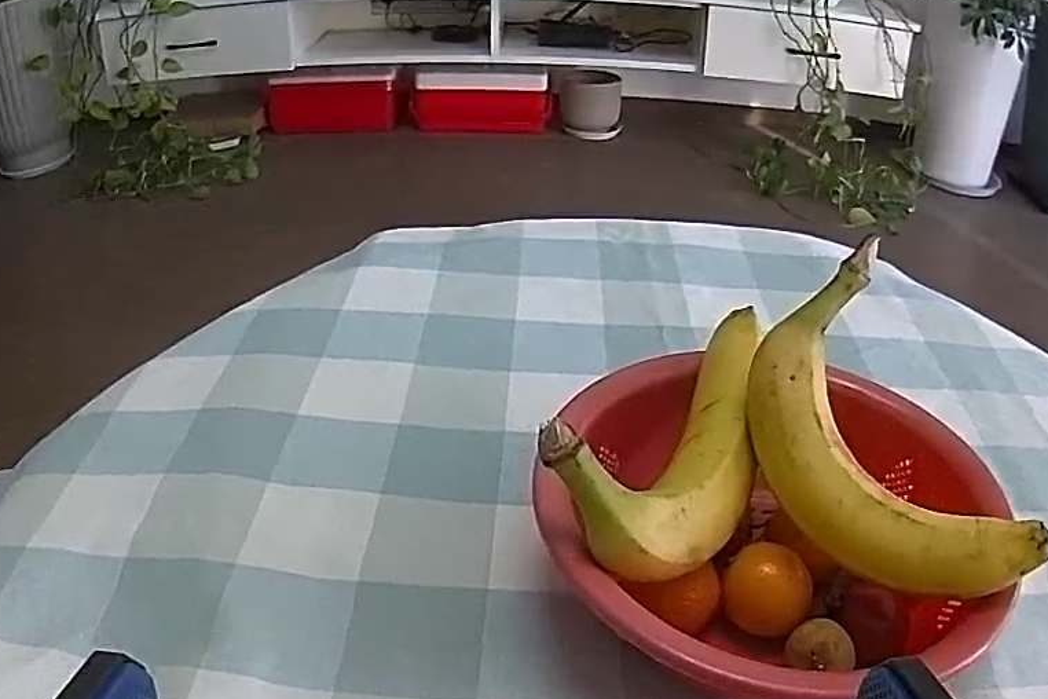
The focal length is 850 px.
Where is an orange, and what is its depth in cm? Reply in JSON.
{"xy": [770, 586], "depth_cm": 31.0}
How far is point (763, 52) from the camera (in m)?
1.80
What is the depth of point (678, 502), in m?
0.28
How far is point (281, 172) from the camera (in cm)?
192.5
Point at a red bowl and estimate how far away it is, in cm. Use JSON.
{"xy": [633, 413], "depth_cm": 36.9}
